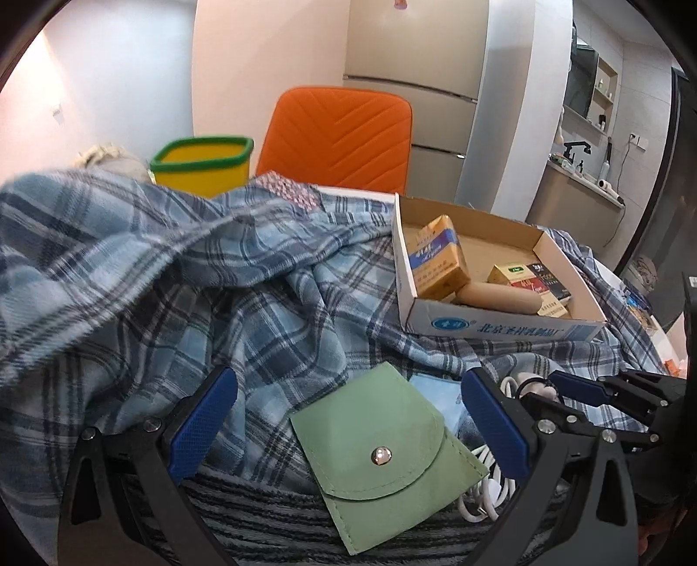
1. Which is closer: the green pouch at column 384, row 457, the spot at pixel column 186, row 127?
The nearer one is the green pouch at column 384, row 457.
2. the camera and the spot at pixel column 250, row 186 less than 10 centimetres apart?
No.
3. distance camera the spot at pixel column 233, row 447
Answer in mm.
The depth is 118 millimetres.
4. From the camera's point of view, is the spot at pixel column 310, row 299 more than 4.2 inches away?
Yes.
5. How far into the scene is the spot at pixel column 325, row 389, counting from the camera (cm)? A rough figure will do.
Depth: 16 centimetres.
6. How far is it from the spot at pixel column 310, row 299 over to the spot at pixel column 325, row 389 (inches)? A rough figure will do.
Looks like 3 inches.
